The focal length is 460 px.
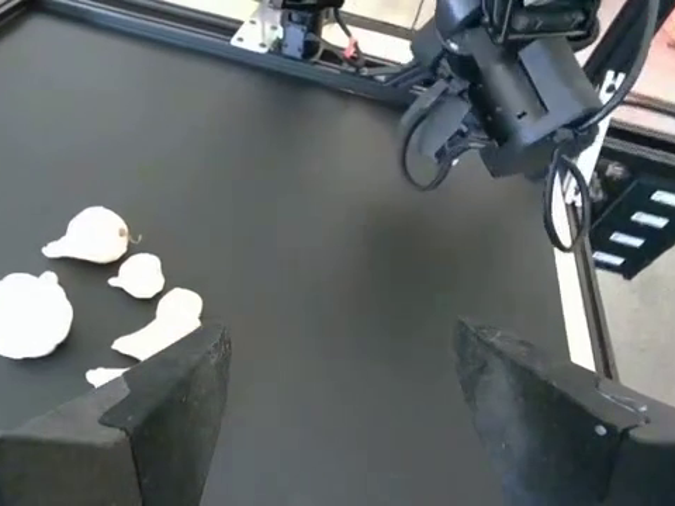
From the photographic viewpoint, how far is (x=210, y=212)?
1.404 feet

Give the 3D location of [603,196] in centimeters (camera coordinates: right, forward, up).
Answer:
(37.2, 66.6, 8.0)

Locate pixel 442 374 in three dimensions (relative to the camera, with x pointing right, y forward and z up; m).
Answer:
(0.083, 0.373, -0.098)

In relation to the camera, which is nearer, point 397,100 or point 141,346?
point 141,346

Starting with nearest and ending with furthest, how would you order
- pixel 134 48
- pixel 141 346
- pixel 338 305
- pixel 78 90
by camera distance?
pixel 141 346, pixel 338 305, pixel 78 90, pixel 134 48

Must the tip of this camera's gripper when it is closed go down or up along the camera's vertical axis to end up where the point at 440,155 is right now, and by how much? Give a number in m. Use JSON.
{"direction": "up", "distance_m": 0.106}

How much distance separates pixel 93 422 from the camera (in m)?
0.06

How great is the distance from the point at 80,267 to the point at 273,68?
14.68 inches

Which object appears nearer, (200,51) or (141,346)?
(141,346)

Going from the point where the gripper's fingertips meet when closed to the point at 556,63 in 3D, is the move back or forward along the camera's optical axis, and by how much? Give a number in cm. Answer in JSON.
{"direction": "forward", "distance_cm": 17.7}

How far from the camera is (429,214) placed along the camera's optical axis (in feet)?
1.60

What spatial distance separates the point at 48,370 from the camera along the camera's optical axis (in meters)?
0.31

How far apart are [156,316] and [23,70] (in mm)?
383

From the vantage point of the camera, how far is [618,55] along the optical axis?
534 mm

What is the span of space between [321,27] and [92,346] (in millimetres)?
469

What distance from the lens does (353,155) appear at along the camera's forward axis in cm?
52.4

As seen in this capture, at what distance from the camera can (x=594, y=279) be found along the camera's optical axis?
0.48 m

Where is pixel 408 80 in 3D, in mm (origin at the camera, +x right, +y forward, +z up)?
(90, 599, 223)

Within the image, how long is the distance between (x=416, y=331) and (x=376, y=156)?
0.744 ft

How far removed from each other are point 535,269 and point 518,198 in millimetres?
102

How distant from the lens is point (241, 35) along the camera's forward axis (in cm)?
60.2

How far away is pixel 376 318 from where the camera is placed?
393mm

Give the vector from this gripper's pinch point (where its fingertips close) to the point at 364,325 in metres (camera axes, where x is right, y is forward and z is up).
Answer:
(0.020, 0.276, -0.041)

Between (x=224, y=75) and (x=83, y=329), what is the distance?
379mm

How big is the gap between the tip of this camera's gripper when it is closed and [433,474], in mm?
260

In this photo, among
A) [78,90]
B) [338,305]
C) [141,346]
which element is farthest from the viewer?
[78,90]

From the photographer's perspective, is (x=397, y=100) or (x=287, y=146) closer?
(x=287, y=146)
